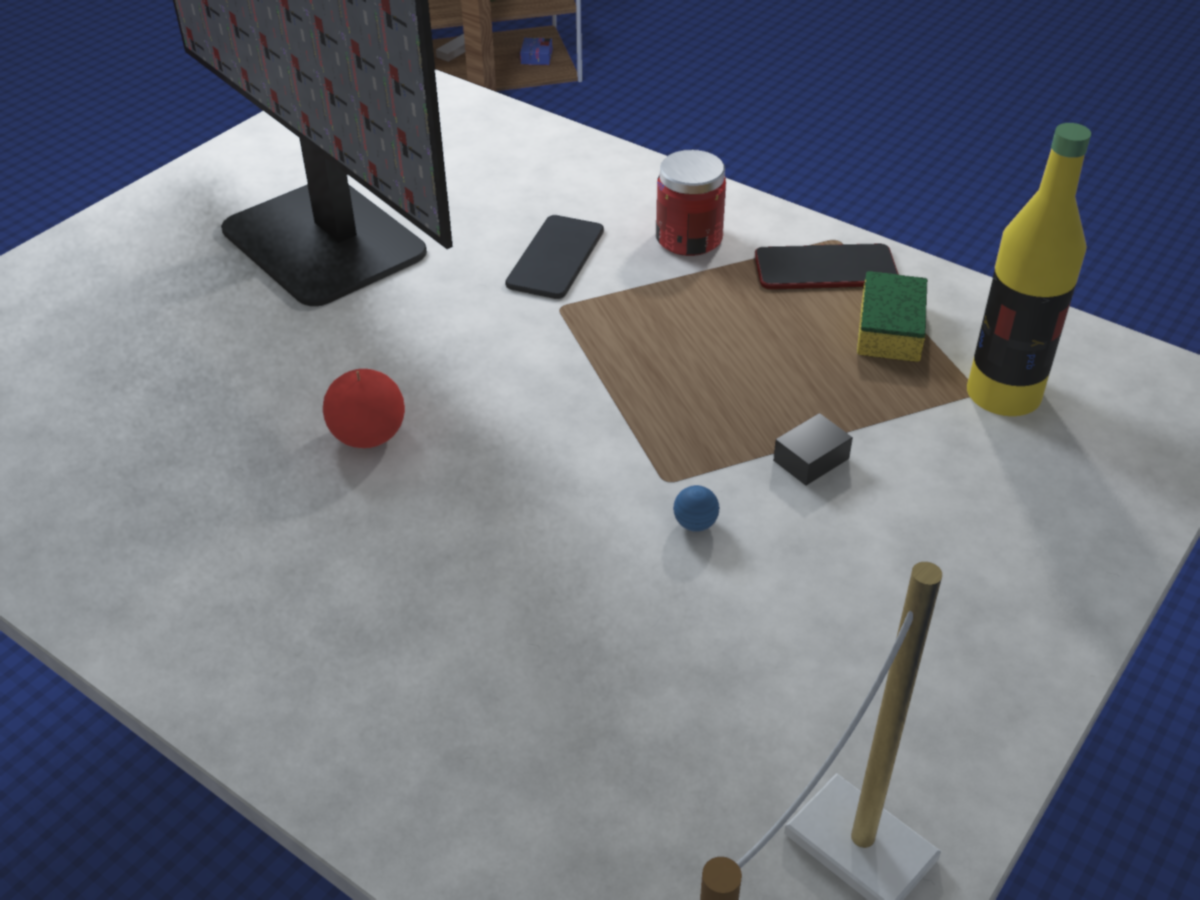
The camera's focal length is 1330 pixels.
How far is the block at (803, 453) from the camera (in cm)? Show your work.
True size: about 6.9 cm
Opposite edges: (782, 467), (842, 430)
Size in pixels = sqrt((842 - 782)^2 + (467 - 430)^2) = 70 px
Depth = focal length * true size / size in pixels = 1330 * 6.9 / 70 = 131.1 cm
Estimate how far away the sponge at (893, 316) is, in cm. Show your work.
True size: about 6.6 cm
Opposite edges: (861, 313), (925, 320)
Size in pixels = sqrt((925 - 861)^2 + (320 - 313)^2) = 64 px
Depth = focal length * true size / size in pixels = 1330 * 6.6 / 64 = 137.2 cm
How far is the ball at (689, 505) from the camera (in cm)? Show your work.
True size: about 4.2 cm
Opposite edges: (675, 498), (716, 518)
Size in pixels = sqrt((716 - 675)^2 + (518 - 498)^2) = 46 px
Depth = focal length * true size / size in pixels = 1330 * 4.2 / 46 = 121.4 cm
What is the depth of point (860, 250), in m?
1.54
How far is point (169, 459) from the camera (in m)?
1.31
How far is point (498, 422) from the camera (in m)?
1.34
